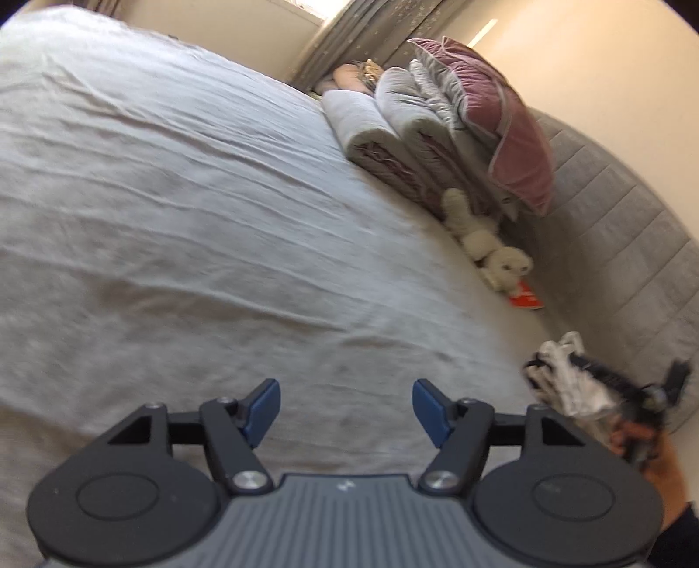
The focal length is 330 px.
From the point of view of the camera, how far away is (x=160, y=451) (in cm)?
6.7

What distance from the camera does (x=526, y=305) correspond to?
834 millimetres

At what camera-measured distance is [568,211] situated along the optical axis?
92.5 cm

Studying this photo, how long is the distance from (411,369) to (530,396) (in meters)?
0.32

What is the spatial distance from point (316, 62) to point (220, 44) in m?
0.73

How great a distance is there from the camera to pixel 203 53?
2.975 feet

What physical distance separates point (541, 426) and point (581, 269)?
1049 mm

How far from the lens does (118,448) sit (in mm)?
62

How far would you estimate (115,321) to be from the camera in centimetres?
17.6

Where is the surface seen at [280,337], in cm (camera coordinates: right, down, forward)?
(-5.2, 2.5, 26.2)

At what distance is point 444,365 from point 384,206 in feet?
1.35

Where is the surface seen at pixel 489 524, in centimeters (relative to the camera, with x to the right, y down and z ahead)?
(2.7, 4.0, 4.6)

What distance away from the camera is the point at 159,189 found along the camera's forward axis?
28.4 cm

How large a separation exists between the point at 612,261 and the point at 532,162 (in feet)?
1.40

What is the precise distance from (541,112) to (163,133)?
1.51 m

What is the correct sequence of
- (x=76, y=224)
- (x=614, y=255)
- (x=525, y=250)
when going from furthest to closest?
(x=525, y=250) → (x=614, y=255) → (x=76, y=224)

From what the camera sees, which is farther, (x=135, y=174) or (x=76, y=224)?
(x=135, y=174)

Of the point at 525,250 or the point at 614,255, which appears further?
the point at 525,250

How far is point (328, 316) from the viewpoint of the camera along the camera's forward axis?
319 mm

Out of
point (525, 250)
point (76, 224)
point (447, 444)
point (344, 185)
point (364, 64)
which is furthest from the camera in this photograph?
point (364, 64)

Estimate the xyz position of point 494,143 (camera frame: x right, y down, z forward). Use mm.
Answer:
(375, -410, 683)

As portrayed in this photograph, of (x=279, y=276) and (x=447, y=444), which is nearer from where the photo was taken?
(x=447, y=444)

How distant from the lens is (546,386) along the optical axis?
19.95 inches
